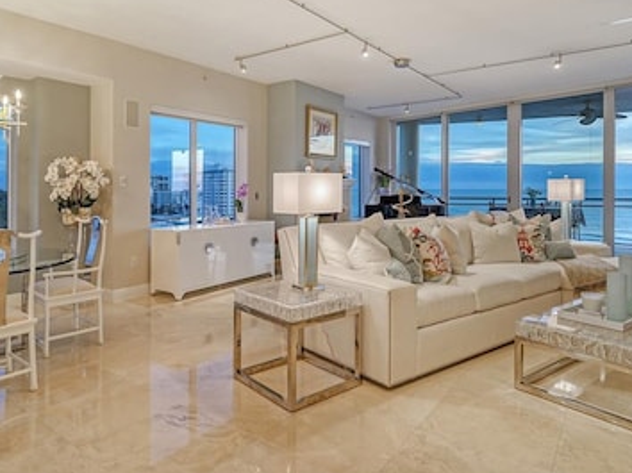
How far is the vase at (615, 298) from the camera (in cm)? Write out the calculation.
Edges: (612, 270), (617, 321)
True span ≈ 31.0 cm
Span in the image = √((617 − 612)² + (321 − 270)²) = 51 px
Focal length ≈ 460 px
Distance from the camera = focal length × true span / span in the image = 460 × 31.0 / 51 = 279.6 cm
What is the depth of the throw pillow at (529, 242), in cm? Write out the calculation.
Edges: (531, 222), (531, 262)
True span ≈ 37.8 cm
Span in the image = 262 − 222 = 40 px
Distance from the camera = focal length × true span / span in the image = 460 × 37.8 / 40 = 434.7 cm
